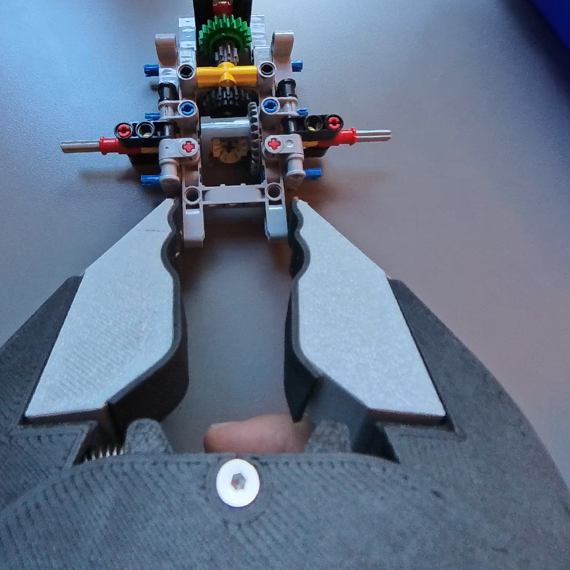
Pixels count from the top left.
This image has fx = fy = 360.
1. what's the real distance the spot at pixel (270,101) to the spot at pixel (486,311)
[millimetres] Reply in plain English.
My estimate is 127 mm.
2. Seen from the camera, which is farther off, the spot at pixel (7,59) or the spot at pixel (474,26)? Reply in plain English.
That would be the spot at pixel (474,26).
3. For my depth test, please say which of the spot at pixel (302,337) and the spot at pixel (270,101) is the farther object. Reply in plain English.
The spot at pixel (270,101) is farther.
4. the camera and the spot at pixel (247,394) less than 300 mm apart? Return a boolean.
true
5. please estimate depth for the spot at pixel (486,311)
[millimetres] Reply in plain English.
It's about 170 mm away.
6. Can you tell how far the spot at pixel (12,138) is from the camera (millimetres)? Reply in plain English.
Roughly 131 mm from the viewpoint.
